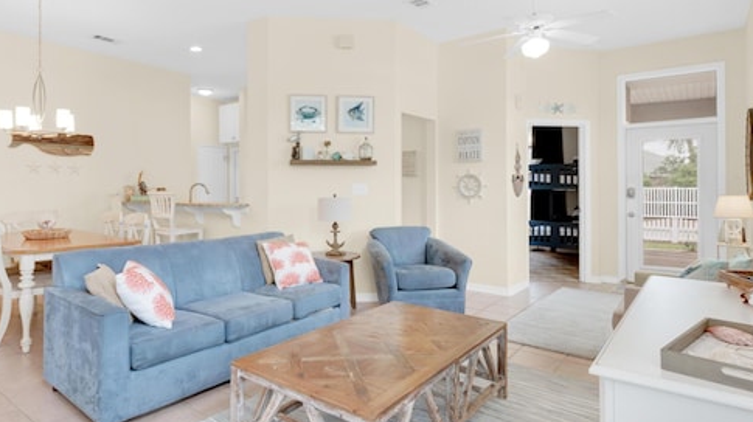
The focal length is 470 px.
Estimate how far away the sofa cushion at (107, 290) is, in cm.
272.9
